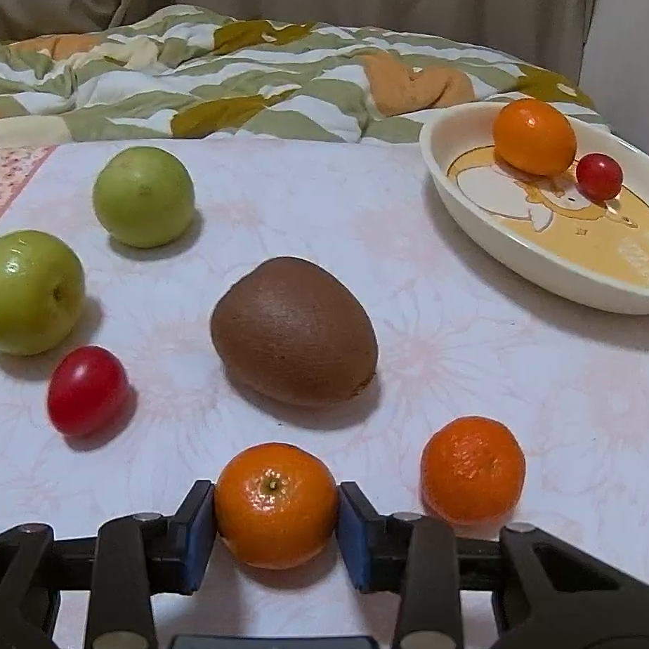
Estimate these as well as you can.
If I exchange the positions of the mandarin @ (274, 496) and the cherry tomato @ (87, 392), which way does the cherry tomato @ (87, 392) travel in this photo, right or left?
right
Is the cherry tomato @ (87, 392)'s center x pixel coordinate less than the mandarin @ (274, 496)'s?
yes
